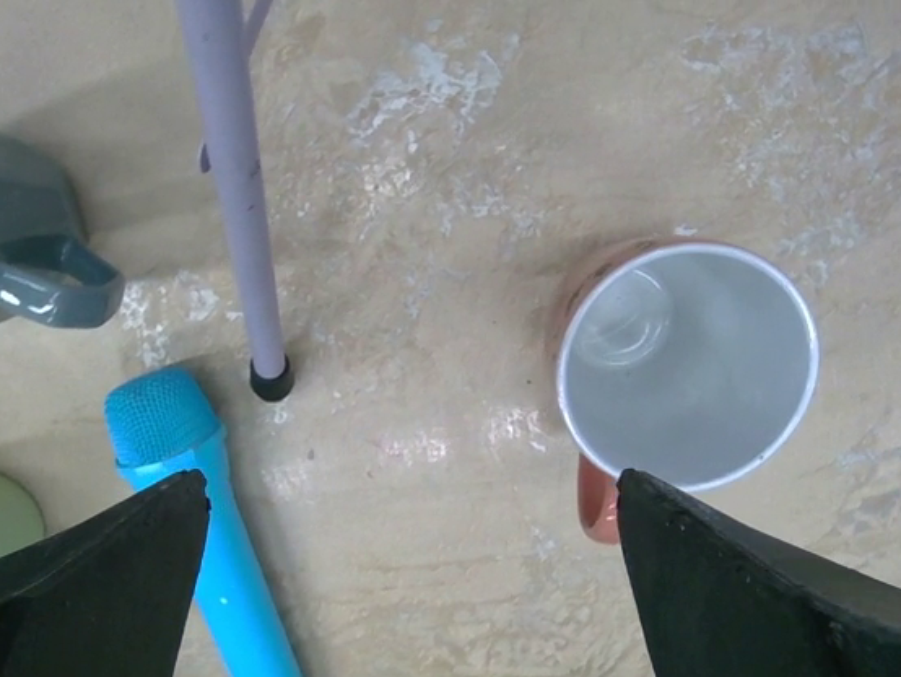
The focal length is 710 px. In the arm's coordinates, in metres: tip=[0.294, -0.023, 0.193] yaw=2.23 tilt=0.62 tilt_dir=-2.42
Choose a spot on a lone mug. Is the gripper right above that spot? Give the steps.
Lone mug: at (687, 366)
Going straight down, the gripper lands at: (430, 379)
Gap right in the picture ≈ 0.106 m
Gap up in the picture ≈ 0.013 m
Picture right, in the arm's axes = (cos(yaw), sin(yaw)) = (cos(2.23), sin(2.23)) = (-0.612, 0.790)
Picture up, in the arm's axes = (-sin(yaw), cos(yaw)) = (-0.790, -0.612)
Move = gap right × picture right + gap up × picture up = 0.106 × (-0.612, 0.790) + 0.013 × (-0.790, -0.612) = (-0.075, 0.076) m
Goal = tip + move = (0.294, -0.023) + (-0.075, 0.076) = (0.219, 0.053) m
Length of the move = √((-0.075)² + 0.076²) = 0.107 m
Lined up (within 0.02 m)? 0.107 ≥ 0.02, so no
